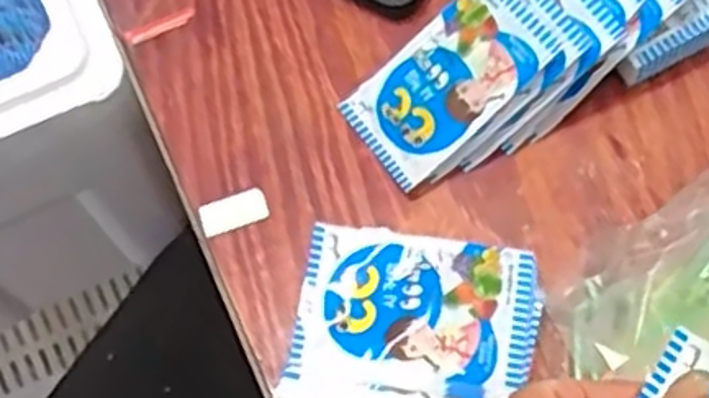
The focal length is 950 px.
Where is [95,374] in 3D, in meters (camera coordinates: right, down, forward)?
(-0.161, 0.110, 0.614)

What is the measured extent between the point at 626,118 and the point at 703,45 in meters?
0.060

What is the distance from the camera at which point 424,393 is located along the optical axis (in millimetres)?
415

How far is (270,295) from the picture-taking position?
0.466m

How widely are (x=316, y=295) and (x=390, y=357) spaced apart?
46 mm

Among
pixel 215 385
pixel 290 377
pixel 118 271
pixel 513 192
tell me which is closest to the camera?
pixel 290 377

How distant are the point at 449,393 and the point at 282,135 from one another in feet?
0.541

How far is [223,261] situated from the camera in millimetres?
474

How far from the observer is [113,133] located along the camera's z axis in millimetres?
549

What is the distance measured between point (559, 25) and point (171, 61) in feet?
0.675

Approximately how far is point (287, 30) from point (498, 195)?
152 mm

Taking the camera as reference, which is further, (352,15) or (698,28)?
(352,15)

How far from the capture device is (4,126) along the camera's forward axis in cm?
51.3

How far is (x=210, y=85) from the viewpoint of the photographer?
0.517 meters

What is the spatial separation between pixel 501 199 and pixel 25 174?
0.265m

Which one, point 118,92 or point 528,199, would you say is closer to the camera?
point 528,199

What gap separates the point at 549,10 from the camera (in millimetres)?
472

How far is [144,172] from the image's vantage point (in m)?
0.593

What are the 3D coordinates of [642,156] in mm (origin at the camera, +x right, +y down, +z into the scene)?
(147, -22, 476)

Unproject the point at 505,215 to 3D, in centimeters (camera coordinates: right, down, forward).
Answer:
(7.5, 0.8, 46.7)

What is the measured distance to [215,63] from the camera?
52.4 cm

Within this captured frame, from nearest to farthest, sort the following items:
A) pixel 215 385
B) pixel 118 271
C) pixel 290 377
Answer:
pixel 290 377 < pixel 215 385 < pixel 118 271
